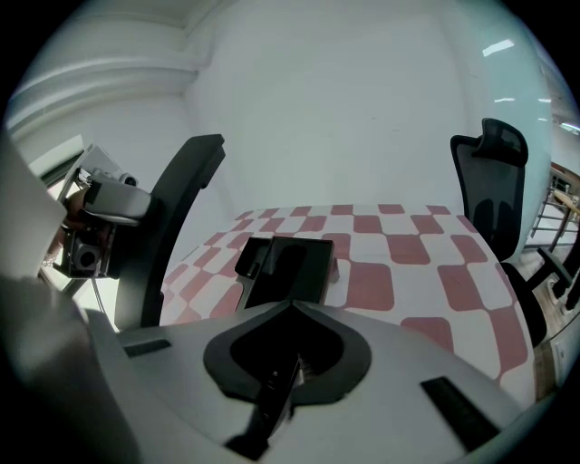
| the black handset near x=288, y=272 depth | 13 cm |
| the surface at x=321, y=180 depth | 94 cm |
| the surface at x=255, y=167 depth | 106 cm |
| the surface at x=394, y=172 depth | 72 cm |
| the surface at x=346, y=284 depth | 19 cm |
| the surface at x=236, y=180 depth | 121 cm |
